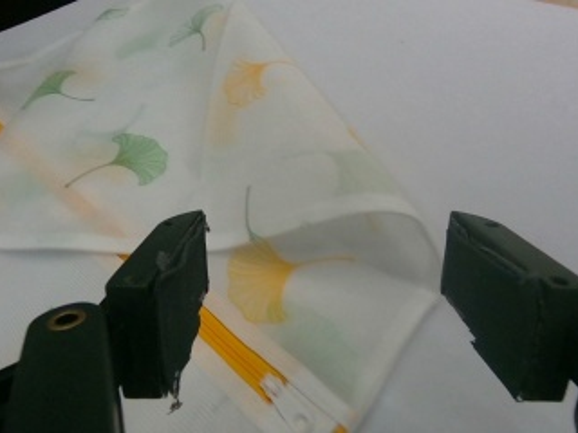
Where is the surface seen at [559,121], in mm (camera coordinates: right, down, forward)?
(170, -60, 244)

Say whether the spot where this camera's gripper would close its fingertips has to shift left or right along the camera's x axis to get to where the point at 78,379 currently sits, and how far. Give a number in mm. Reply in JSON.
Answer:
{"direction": "left", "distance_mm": 39}

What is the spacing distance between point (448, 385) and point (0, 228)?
0.807 feet

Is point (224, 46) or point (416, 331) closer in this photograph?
point (416, 331)

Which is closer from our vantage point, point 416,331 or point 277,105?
point 416,331

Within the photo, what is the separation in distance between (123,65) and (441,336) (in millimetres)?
315

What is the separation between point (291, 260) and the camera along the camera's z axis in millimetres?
193

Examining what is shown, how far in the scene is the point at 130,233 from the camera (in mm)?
212

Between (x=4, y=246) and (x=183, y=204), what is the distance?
99mm

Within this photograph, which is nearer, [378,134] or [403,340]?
[403,340]

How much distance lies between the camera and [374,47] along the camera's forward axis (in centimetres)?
31.8

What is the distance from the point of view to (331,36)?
0.335 metres

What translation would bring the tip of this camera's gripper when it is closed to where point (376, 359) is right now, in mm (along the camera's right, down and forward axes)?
(26, 50, 48)

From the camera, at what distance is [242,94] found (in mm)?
243

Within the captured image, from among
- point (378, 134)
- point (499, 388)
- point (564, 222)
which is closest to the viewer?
point (499, 388)

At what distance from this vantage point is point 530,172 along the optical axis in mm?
219

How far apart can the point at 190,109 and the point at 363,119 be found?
0.123m

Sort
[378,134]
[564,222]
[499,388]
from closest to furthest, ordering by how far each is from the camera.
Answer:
[499,388]
[564,222]
[378,134]

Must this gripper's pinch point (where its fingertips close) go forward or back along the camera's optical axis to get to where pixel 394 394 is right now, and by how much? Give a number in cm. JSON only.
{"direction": "forward", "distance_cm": 4.0}

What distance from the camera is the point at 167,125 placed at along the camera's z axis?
0.271 meters

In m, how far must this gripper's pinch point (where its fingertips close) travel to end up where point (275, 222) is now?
0.084

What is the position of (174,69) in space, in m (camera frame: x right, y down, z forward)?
(-0.093, -0.119, 0.317)

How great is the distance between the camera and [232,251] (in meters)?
0.199

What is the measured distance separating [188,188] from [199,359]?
0.104m

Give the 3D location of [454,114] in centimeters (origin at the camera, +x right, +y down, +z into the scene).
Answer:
(10.9, -6.7, 25.6)

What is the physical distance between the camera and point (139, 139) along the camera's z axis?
263 millimetres
